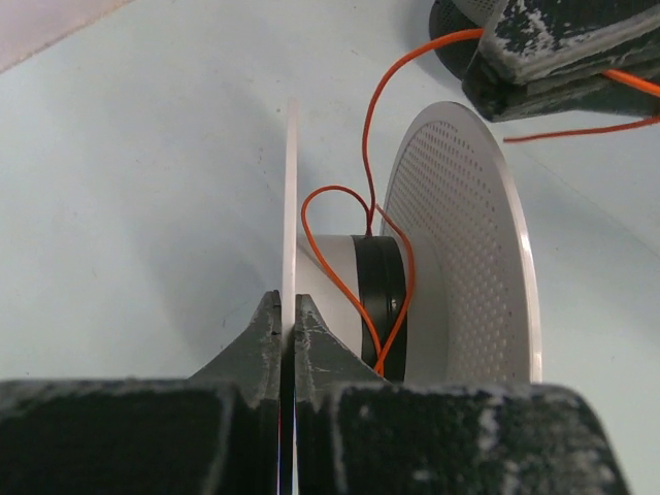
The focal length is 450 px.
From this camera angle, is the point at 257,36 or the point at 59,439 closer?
the point at 59,439

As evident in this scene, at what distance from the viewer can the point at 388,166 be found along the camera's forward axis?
0.404 metres

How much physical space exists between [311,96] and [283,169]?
3.47 inches

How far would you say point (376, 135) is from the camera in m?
0.418

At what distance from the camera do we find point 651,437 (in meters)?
0.316

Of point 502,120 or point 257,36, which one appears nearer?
point 502,120

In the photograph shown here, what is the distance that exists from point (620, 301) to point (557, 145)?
5.67 inches

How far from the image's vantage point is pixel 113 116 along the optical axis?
0.438 m

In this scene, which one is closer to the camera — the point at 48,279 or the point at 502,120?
the point at 502,120

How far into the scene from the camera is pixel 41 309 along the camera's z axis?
35.8 centimetres

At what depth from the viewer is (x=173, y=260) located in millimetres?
374

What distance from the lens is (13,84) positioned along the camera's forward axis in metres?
0.461

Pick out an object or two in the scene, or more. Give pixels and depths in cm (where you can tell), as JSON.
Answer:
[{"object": "white spool", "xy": [474, 248], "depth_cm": 15.0}, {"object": "reddish cable", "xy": [367, 164]}]

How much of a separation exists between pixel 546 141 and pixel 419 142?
263mm

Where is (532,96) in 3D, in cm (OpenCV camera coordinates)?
(4.2, -3.2, 9.6)

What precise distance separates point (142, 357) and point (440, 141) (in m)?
0.282

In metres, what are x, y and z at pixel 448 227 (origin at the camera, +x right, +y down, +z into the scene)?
(0.044, -0.008, 0.172)

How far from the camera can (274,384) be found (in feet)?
0.251
